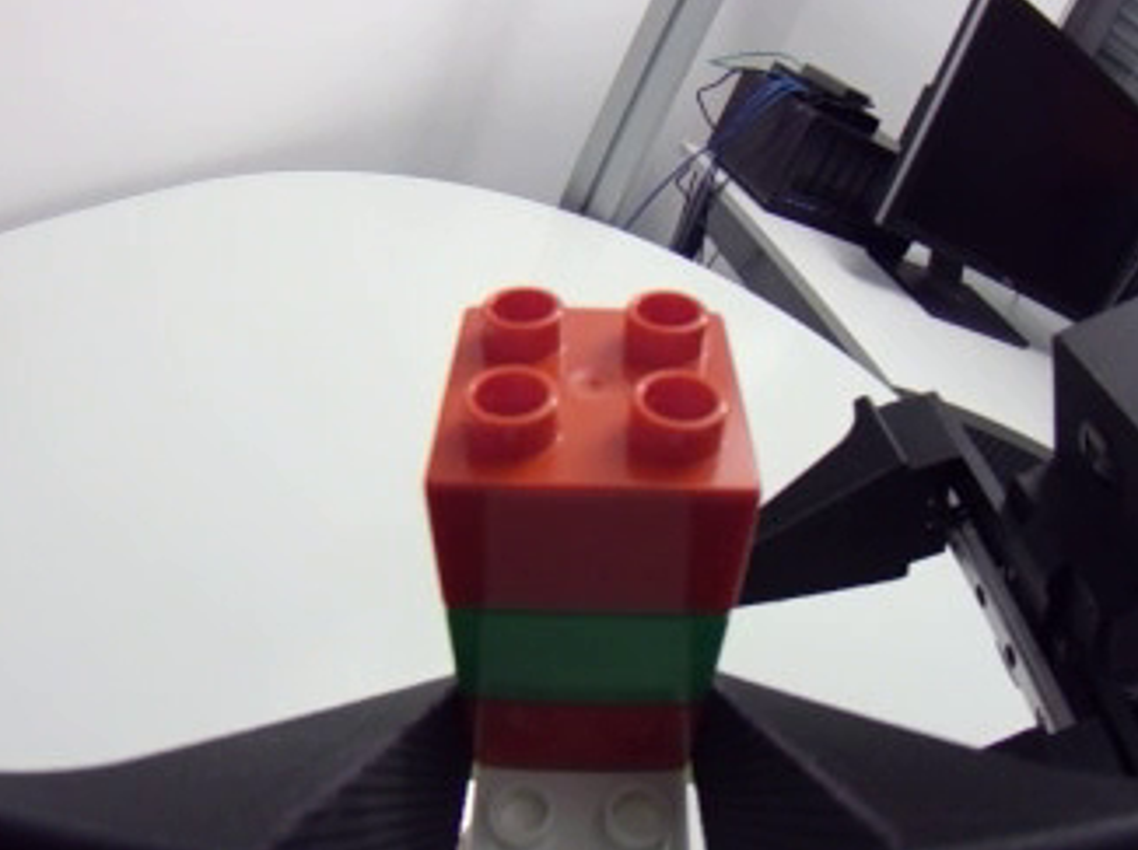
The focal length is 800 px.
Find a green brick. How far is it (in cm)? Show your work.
Pixel: (625, 659)
Endpoints: (455, 653), (714, 661)
Size in the image = sqrt((714 - 455)^2 + (661 - 653)^2) = 259 px
True size ≈ 3.0 cm
Depth = focal length * true size / size in the image = 800 * 3.0 / 259 = 9.3 cm
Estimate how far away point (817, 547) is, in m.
0.207
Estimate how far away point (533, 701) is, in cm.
9.7
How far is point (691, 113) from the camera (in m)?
1.438
